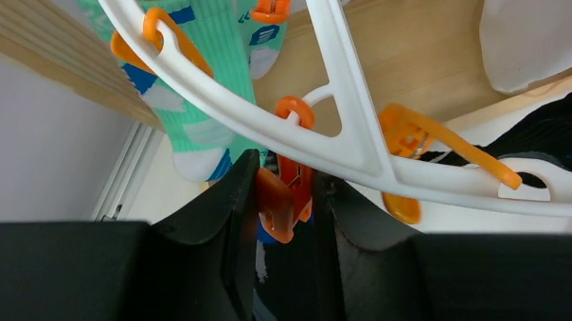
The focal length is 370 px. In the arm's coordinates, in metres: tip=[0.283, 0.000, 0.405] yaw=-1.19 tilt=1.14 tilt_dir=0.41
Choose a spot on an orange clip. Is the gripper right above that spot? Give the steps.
Orange clip: at (278, 205)
Where the gripper would land: (283, 158)
Offset right in the image ≈ 0.000 m
Offset up in the image ≈ -0.018 m
Image right, in the arm's axes = (cos(yaw), sin(yaw)) = (cos(-1.19), sin(-1.19)) = (0.372, -0.928)
Image up, in the arm's axes = (-sin(yaw), cos(yaw)) = (0.928, 0.372)
Move = offset right · image right + offset up · image up = 0.000 · (0.372, -0.928) + (-0.018) · (0.928, 0.372) = (-0.017, -0.007) m
New position = tip + move = (0.283, 0.000) + (-0.017, -0.007) = (0.266, -0.007) m
Length of the move = √((-0.017)² + (-0.007)²) = 0.018 m
Lined up (within 0.02 m)? 0.018 < 0.02, so yes
